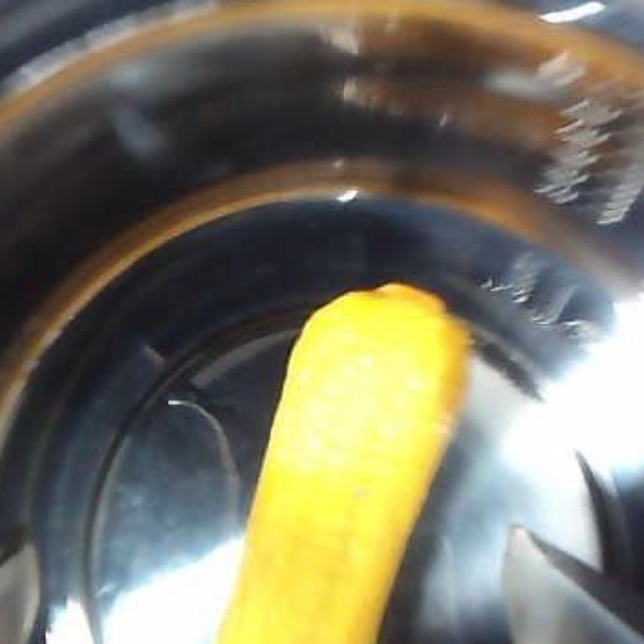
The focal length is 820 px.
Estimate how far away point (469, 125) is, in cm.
17.0
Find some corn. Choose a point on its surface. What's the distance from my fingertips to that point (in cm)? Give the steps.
Where the fingertips would meet: at (270, 546), depth ≈ 13.4 cm
Corn: at (337, 536), depth ≈ 16.3 cm
Ahead = object depth − fingertip depth = 16.3 − 13.4 = 2.9 cm
Right of the fingertips ≈ 1.3 cm
Down from the fingertips ≈ 0.4 cm
Straight-line distance = √(ahead² + right² + down²) = √(2.9² + 1.3² + 0.4²) = 3.2 cm
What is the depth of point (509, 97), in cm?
15.9
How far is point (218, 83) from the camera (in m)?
0.174
